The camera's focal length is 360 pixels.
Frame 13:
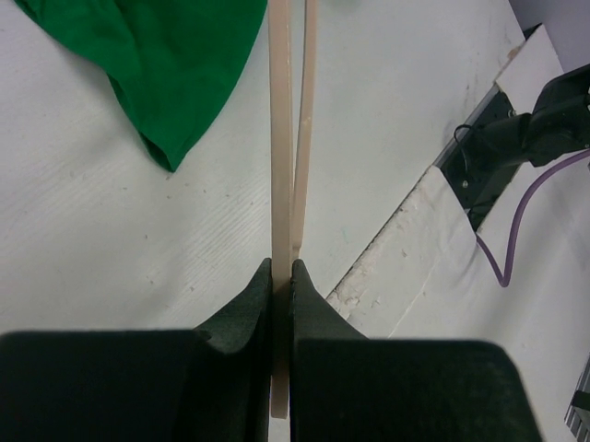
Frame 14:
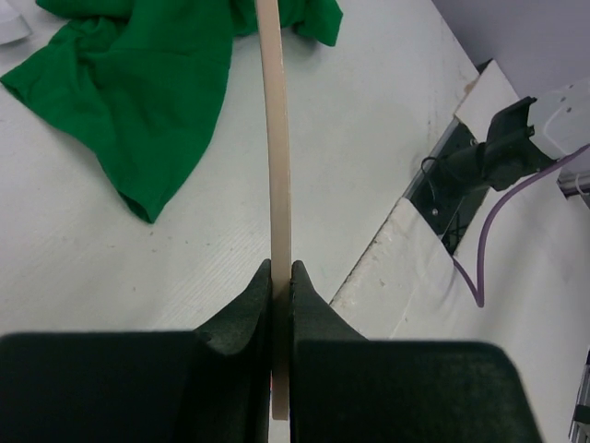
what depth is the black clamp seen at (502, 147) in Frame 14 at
It's roughly 428 mm from the lens.
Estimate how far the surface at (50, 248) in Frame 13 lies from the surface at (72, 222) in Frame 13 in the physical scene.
I'd say 23 mm.
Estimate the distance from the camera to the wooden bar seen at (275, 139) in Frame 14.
118 mm from the camera.
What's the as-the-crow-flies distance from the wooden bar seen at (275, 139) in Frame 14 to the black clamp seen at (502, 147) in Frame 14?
Roughly 403 mm.
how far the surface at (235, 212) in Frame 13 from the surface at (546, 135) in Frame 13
Looks like 353 mm.
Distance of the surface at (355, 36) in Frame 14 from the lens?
It's roughly 506 mm from the lens.
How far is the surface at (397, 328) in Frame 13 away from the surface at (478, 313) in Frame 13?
156 mm
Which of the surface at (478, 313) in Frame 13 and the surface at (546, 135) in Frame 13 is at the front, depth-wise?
The surface at (546, 135) in Frame 13 is closest.
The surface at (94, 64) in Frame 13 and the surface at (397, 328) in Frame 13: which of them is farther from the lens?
The surface at (397, 328) in Frame 13, by depth.
